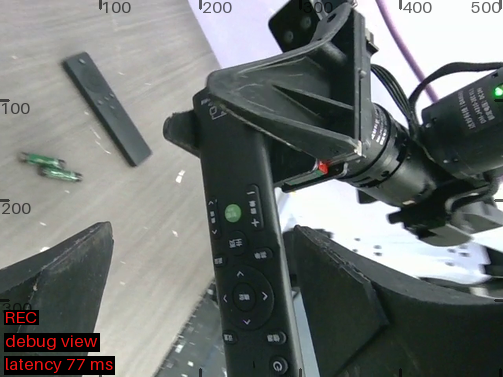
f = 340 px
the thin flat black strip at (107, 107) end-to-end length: 0.151 meters
